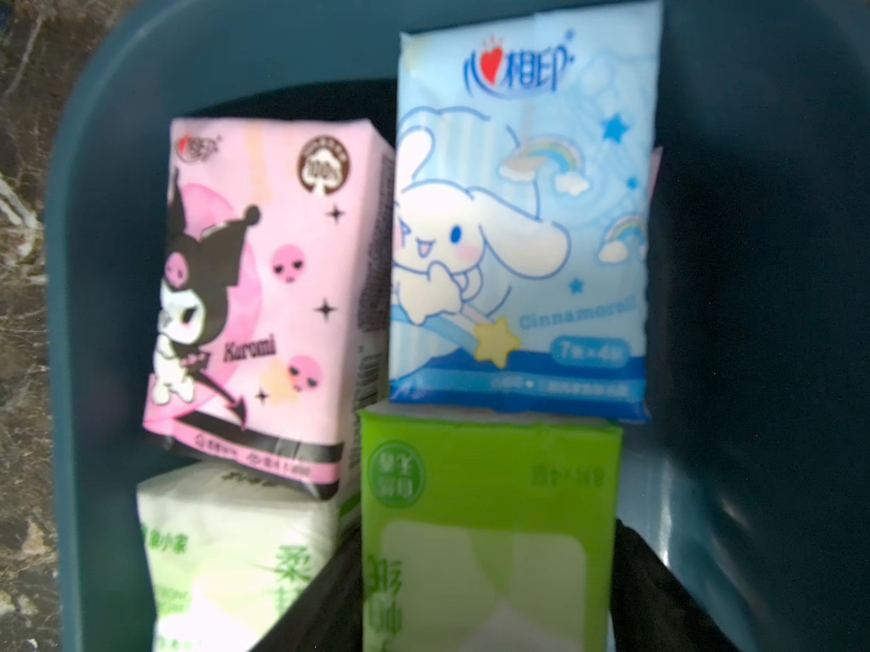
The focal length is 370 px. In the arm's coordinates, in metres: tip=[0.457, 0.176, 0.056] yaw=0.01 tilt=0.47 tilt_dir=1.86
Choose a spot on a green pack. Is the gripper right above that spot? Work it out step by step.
Green pack: at (489, 494)
Where the gripper would land: (491, 542)
Offset right in the image ≈ 0.003 m
Offset up in the image ≈ 0.021 m
Image right, in the arm's axes = (cos(yaw), sin(yaw)) = (cos(0.01), sin(0.01)) = (1.000, 0.010)
Image up, in the arm's axes = (-sin(yaw), cos(yaw)) = (-0.010, 1.000)
Move = offset right · image right + offset up · image up = 0.003 · (1.000, 0.010) + 0.021 · (-0.010, 1.000) = (0.003, 0.021) m
Goal = tip + move = (0.457, 0.176) + (0.003, 0.021) = (0.460, 0.197) m
Distance to move = √(0.003² + 0.021²) = 0.021 m
Lined up (within 0.02 m)? 0.021 ≥ 0.02, so no
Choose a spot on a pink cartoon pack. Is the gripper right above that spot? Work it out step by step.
Pink cartoon pack: at (272, 320)
Where the gripper would land: (491, 542)
Offset right in the image ≈ -0.043 m
Offset up in the image ≈ 0.052 m
Image right, in the arm's axes = (cos(yaw), sin(yaw)) = (cos(0.01), sin(0.01)) = (1.000, 0.010)
Image up, in the arm's axes = (-sin(yaw), cos(yaw)) = (-0.010, 1.000)
Move = offset right · image right + offset up · image up = -0.043 · (1.000, 0.010) + 0.052 · (-0.010, 1.000) = (-0.044, 0.052) m
Goal = tip + move = (0.457, 0.176) + (-0.044, 0.052) = (0.413, 0.228) m
Distance to move = √((-0.044)² + 0.052²) = 0.068 m
Lined up (within 0.02 m)? 0.068 ≥ 0.02, so no
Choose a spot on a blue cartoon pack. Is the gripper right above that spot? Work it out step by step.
Blue cartoon pack: at (529, 98)
Where the gripper would land: (491, 542)
Offset right in the image ≈ 0.010 m
Offset up in the image ≈ 0.093 m
Image right, in the arm's axes = (cos(yaw), sin(yaw)) = (cos(0.01), sin(0.01)) = (1.000, 0.010)
Image up, in the arm's axes = (-sin(yaw), cos(yaw)) = (-0.010, 1.000)
Move = offset right · image right + offset up · image up = 0.010 · (1.000, 0.010) + 0.093 · (-0.010, 1.000) = (0.009, 0.093) m
Goal = tip + move = (0.457, 0.176) + (0.009, 0.093) = (0.466, 0.269) m
Distance to move = √(0.009² + 0.093²) = 0.093 m
Lined up (within 0.02 m)? 0.093 ≥ 0.02, so no
